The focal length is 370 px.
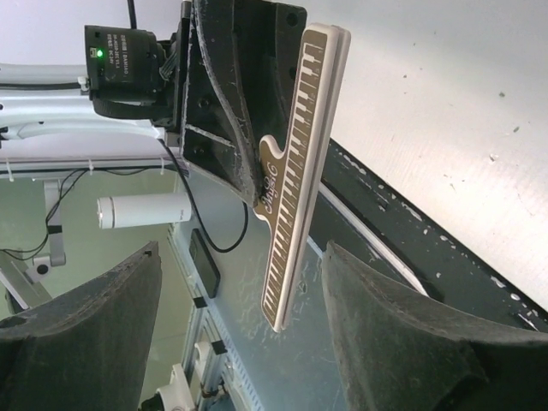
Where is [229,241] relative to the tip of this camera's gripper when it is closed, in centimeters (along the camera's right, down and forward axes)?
(-7.4, 5.3, 55.5)

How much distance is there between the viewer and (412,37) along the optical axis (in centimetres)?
33.9

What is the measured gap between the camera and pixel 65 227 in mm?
836

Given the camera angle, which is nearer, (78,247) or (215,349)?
(215,349)

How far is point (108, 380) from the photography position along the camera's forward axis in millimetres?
86

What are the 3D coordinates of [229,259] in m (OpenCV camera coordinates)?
(-0.088, 0.103, 0.710)

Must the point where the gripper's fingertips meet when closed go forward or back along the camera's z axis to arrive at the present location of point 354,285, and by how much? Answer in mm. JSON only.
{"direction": "back", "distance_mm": 40}

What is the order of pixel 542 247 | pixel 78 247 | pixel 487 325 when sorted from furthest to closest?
pixel 78 247, pixel 542 247, pixel 487 325

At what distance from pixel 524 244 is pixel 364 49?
23.5cm

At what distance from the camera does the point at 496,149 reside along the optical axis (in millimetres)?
286

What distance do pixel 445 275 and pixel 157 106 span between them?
286 millimetres

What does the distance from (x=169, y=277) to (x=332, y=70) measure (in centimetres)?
100.7

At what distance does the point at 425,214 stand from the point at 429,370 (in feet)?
0.982

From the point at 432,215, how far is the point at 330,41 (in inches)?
9.74

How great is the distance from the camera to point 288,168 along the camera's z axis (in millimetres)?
161

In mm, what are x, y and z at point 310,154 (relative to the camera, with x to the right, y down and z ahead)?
(14, -20, 148)

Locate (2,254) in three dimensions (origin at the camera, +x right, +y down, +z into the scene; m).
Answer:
(-0.537, 0.098, 0.687)

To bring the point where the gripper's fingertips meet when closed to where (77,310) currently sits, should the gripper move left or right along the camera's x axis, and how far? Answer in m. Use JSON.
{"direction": "left", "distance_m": 0.030}

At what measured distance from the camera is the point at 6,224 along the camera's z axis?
80.2 centimetres

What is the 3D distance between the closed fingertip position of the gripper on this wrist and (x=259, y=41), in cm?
13.9

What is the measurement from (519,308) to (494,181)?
94 mm

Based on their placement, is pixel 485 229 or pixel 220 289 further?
pixel 220 289

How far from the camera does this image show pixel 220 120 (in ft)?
0.719

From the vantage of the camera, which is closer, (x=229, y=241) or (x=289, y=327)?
(x=289, y=327)

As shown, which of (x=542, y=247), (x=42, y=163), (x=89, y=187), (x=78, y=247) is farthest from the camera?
(x=78, y=247)

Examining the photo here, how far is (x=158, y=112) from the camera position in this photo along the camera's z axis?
1.050 ft

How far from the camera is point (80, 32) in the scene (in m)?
0.658
